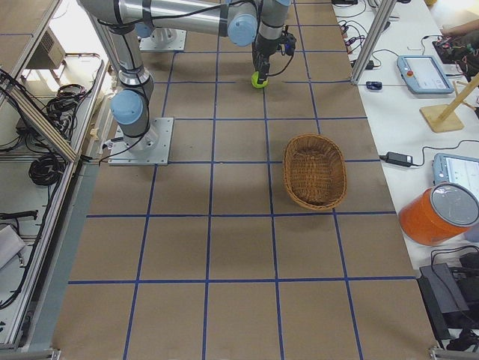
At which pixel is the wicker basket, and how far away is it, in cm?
(315, 170), 114.0 cm
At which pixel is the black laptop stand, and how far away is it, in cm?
(450, 301), 89.9 cm
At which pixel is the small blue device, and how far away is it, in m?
(373, 85), 1.494 m
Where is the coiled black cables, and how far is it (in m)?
(44, 170), 1.984 m
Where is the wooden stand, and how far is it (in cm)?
(443, 118), 136.3 cm
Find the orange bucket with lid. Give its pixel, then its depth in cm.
(438, 214), 92.5 cm
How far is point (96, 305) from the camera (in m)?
0.911
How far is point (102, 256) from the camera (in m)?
0.990
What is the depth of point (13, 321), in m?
1.480
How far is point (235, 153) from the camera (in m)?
1.206
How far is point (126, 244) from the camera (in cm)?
101.2
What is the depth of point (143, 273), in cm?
96.1
